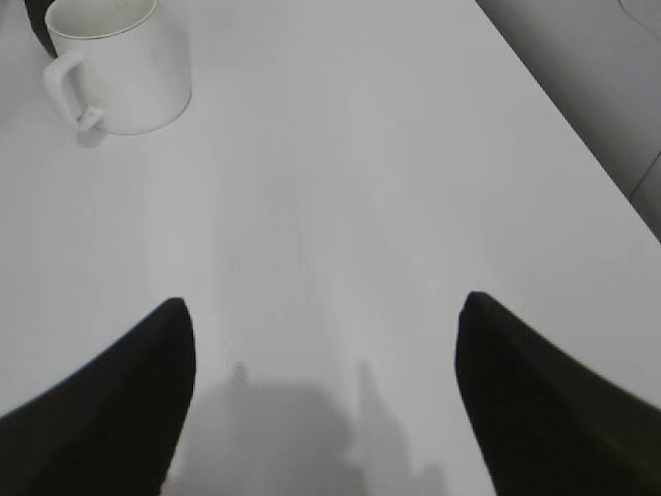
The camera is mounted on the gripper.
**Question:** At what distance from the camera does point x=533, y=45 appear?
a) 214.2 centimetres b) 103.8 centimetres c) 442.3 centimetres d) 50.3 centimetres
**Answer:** d) 50.3 centimetres

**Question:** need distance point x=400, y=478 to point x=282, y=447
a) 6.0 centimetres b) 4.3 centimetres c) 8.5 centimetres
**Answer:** a) 6.0 centimetres

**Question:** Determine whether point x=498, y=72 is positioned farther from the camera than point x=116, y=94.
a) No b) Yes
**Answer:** b) Yes

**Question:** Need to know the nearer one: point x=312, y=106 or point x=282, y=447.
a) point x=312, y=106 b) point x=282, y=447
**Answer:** b) point x=282, y=447

